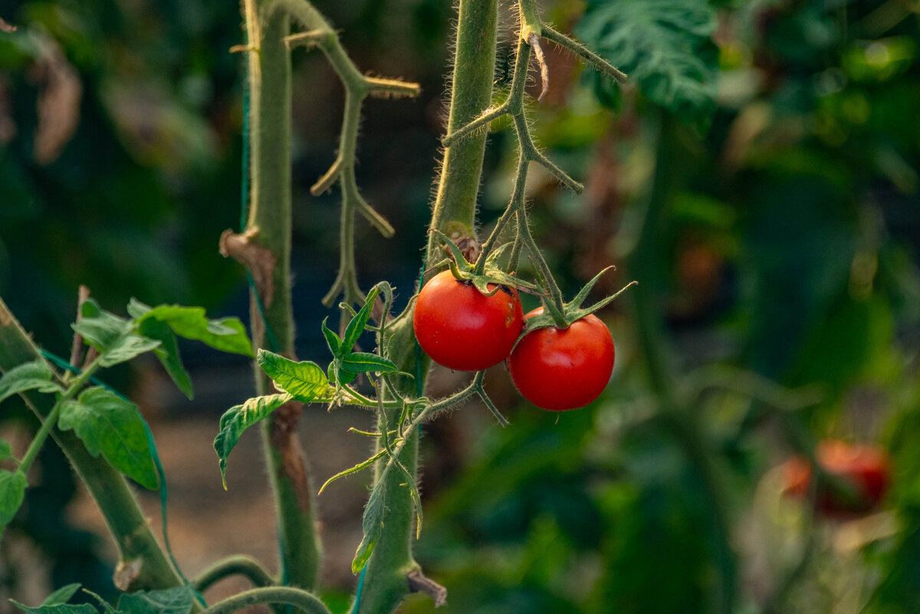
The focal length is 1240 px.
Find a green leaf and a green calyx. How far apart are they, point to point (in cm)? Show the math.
Green leaf: at (198, 326), depth ≈ 48.2 cm
Green calyx: at (570, 307), depth ≈ 42.0 cm
Gap in the image plane ≈ 13.9 cm
Depth gap = 48.2 - 42.0 = 6.2 cm
Straight-line distance = √(gap in the image plane² + depth gap²) = √(13.9² + 6.2²) = 15.2 cm
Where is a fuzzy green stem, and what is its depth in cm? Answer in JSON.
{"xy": [55, 415], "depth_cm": 44.4}
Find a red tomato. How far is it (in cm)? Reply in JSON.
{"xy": [465, 323], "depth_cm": 39.9}
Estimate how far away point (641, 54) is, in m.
0.508
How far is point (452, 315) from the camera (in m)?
0.400
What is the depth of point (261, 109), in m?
0.499
